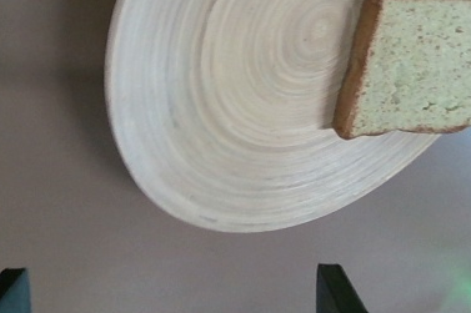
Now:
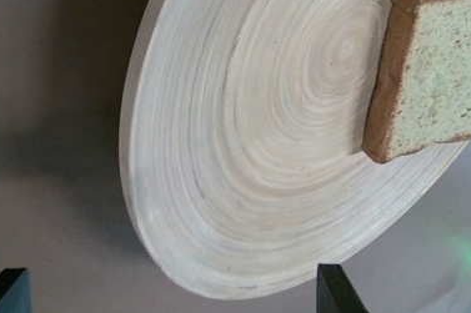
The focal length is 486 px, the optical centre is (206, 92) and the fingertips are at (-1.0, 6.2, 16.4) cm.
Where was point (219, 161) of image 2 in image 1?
[193, 100]
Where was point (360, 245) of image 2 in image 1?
[321, 212]
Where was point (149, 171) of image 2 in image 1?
[128, 84]
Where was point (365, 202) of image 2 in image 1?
[330, 175]
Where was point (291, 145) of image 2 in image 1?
[263, 105]
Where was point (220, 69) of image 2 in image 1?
[199, 19]
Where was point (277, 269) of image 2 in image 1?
[239, 213]
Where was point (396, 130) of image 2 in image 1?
[360, 110]
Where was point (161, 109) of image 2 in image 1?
[143, 36]
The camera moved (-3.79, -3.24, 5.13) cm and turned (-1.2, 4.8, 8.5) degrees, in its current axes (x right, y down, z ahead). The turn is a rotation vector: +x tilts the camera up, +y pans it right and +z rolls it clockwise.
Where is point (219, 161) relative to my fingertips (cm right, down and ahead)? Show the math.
In image 1: (193, 100)
Lens distortion: small
With the camera's turn undone = (193, 100) rotated by (1.2, -4.8, -8.5) degrees = (153, 95)
Disparity in x = 153 - 219 = -66 px
Pixels from centre = 153 - 206 = -53 px
Depth = (focal length * move right - pixels from centre * move ahead) / disparity = (486 * (-3.79) - (-53) * 5.13) / (-66) = (-1841.94 - (-271.89)) / (-66) = -1570.05 / (-66) = 23.8 cm
Right of the camera = (x - centre x) * depth / focal length = (219 - 206) * 23.8 / 486 = 0.6 cm
Down from the camera = (y - centre y) * depth / focal length = (161 - 92) * 23.8 / 486 = 3.4 cm
From the fingertips = (right, down, depth) - fingertips = (0.6, 3.4, 23.8) - (-1.0, 6.2, 16.4) = (1.6, -2.8, 7.4) cm
Would closing now pinch that exact spot? no
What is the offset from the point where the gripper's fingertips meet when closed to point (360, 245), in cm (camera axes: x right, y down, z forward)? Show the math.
In image 1: (321, 212)
Lens distortion: small
With the camera's turn undone = (321, 212) rotated by (1.2, -4.8, -8.5) degrees = (294, 184)
Disparity in x = 294 - 360 = -66 px
Pixels from centre = 294 - 206 = 88 px
Depth = (focal length * move right - pixels from centre * move ahead) / disparity = (486 * (-3.79) - 88 * 5.13) / (-66) = (-1841.94 - 451.44) / (-66) = -2293.38 / (-66) = 34.7 cm
Right of the camera = (x - centre x) * depth / focal length = (360 - 206) * 34.7 / 486 = 11.0 cm
Down from the camera = (y - centre y) * depth / focal length = (245 - 92) * 34.7 / 486 = 10.9 cm
From the fingertips = (right, down, depth) - fingertips = (11.0, 10.9, 34.7) - (-1.0, 6.2, 16.4) = (12.0, 4.7, 18.3) cm
Would closing now pinch that exact spot? no
